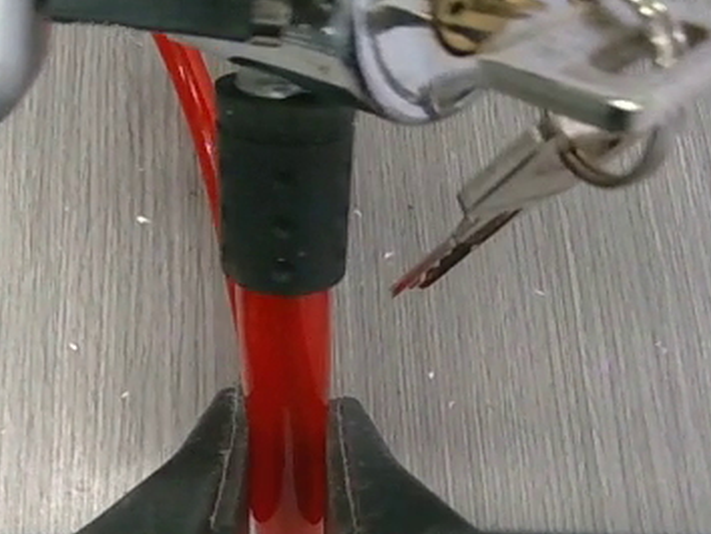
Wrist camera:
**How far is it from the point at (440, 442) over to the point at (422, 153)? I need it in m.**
Between the point at (440, 442) and the point at (422, 153), the distance is 0.106 m.

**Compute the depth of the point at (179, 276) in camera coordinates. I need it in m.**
The scene depth at the point at (179, 276) is 0.266 m.

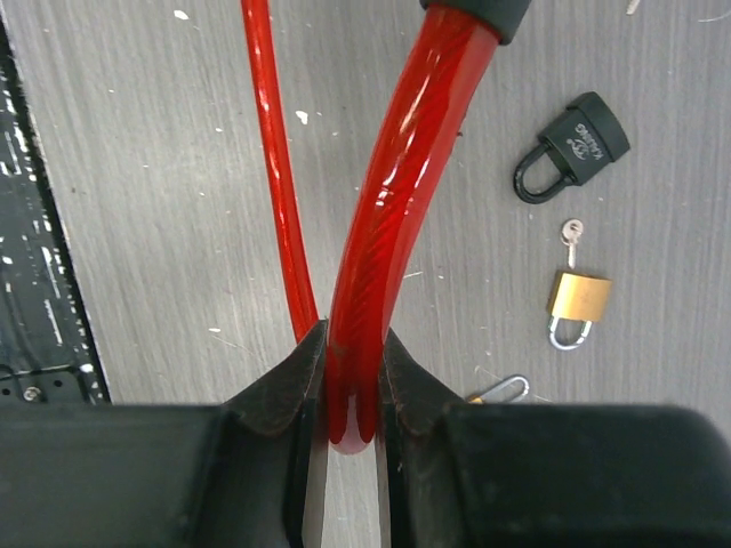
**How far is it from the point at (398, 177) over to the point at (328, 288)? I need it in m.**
Between the point at (398, 177) and the point at (328, 288), the distance is 0.289 m.

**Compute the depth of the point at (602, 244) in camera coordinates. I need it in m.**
The scene depth at the point at (602, 244) is 0.393 m.

